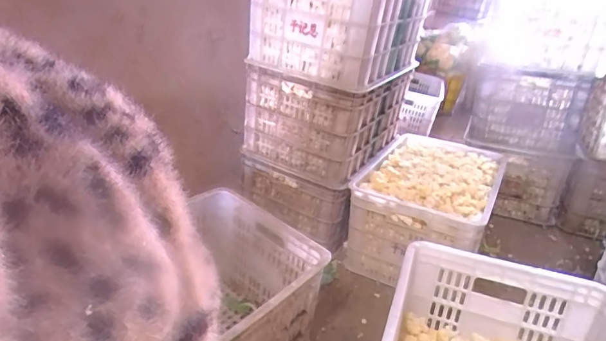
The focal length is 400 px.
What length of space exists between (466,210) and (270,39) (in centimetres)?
68.8

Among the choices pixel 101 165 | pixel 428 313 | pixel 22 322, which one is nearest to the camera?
pixel 22 322

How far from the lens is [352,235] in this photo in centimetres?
119.2

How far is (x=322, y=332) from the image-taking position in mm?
1018

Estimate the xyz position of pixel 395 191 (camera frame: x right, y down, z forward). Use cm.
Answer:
(25.8, 5.8, 112.9)

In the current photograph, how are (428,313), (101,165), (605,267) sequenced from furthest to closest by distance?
1. (605,267)
2. (428,313)
3. (101,165)

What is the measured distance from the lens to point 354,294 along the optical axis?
1.144 m

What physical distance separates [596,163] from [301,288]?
1127 millimetres

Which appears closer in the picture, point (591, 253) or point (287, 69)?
point (287, 69)

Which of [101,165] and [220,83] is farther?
[220,83]

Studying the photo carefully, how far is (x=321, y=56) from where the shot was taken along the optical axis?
101.8 cm

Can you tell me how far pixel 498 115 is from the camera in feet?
4.199

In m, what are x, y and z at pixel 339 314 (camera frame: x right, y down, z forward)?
(0.098, 0.387, 1.088)

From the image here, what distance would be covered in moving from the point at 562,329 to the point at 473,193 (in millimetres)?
443

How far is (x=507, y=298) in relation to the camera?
30.76 inches

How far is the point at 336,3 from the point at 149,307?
0.947 meters

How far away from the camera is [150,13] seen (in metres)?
0.993

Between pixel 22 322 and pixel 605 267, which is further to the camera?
pixel 605 267

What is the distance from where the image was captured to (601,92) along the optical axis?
122.5cm

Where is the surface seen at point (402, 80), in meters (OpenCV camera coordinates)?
(0.313, -0.285, 1.275)

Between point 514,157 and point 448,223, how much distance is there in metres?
0.559

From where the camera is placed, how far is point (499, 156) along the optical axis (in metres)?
1.323

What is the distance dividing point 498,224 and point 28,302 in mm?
1564
